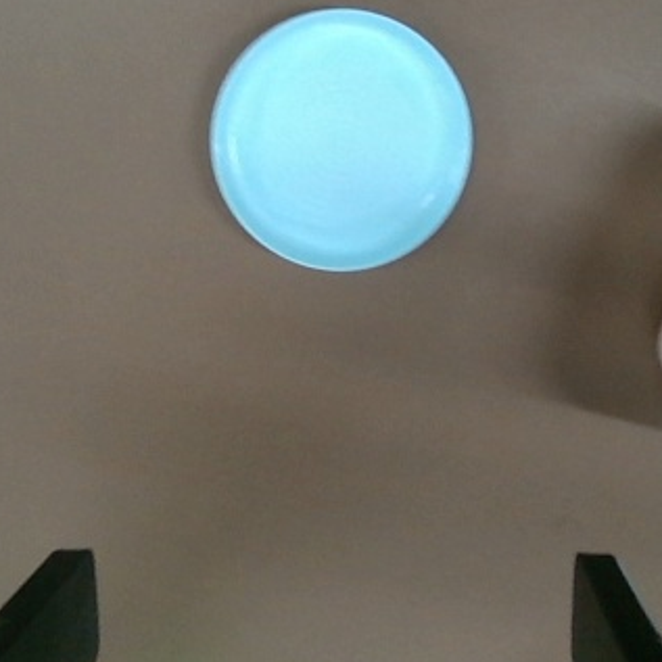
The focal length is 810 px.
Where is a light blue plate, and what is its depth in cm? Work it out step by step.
Pixel: (343, 115)
Edge pixels: (341, 9), (341, 270)
Span in the image = 270 - 9 = 261 px
Physical span ~ 18.6 cm
Distance = focal length * physical span / span in the image = 810 * 18.6 / 261 = 57.7 cm
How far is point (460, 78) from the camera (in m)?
0.599
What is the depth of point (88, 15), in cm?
54.0
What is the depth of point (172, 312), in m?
0.609
